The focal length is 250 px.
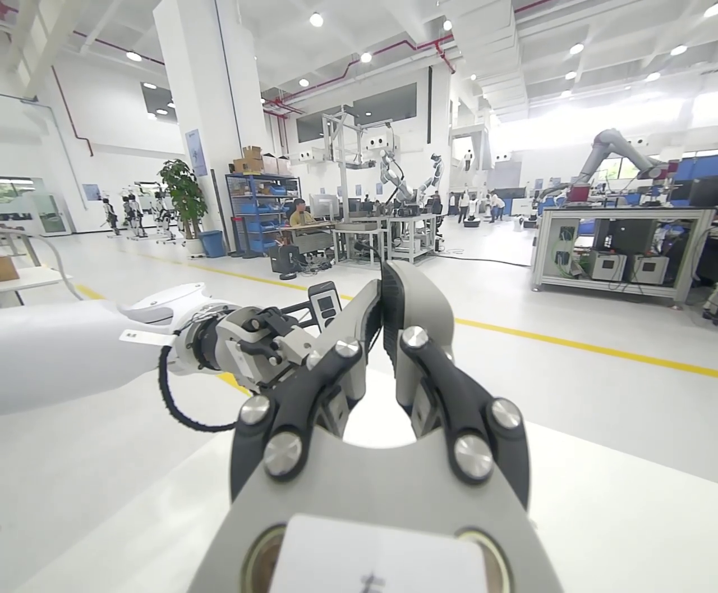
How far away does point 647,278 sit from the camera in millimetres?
2452

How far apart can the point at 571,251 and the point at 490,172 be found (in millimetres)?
4712

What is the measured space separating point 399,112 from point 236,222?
16.079ft

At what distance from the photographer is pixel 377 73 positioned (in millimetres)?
6169

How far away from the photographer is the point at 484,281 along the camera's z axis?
3.303 meters

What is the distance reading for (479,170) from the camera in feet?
21.066

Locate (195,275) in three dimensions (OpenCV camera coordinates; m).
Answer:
(-2.866, -0.029, 3.871)

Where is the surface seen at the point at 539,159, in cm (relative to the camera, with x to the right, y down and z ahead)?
(394.1, -290.7, 618.1)

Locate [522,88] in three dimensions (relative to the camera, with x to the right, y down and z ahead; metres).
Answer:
(3.355, -4.448, 5.899)

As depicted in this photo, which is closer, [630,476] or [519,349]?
[630,476]

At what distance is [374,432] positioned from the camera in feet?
1.562

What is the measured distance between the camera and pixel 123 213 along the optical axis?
6.326 metres

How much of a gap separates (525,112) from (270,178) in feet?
21.148

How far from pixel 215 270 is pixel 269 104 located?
5.357m

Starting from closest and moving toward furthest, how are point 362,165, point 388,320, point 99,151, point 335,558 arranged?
point 335,558, point 388,320, point 362,165, point 99,151

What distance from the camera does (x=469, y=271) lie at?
372.1 centimetres

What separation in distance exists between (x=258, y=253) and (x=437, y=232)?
3.543 meters

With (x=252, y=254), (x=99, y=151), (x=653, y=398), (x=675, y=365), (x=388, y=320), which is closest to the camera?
(x=388, y=320)

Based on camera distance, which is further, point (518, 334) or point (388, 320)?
point (518, 334)

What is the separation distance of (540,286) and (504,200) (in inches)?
173.85

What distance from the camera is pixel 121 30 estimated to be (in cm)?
477.4

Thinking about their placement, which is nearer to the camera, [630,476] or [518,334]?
[630,476]

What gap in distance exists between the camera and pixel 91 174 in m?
5.707
